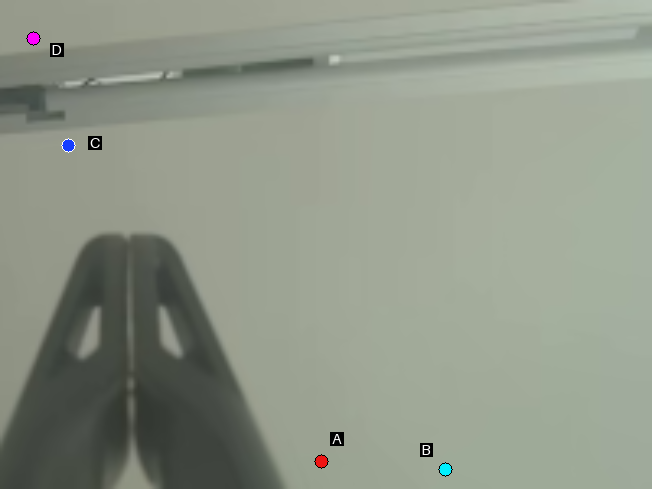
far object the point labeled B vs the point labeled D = the point labeled B
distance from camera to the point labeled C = 692 millimeters
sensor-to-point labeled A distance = 971 millimeters
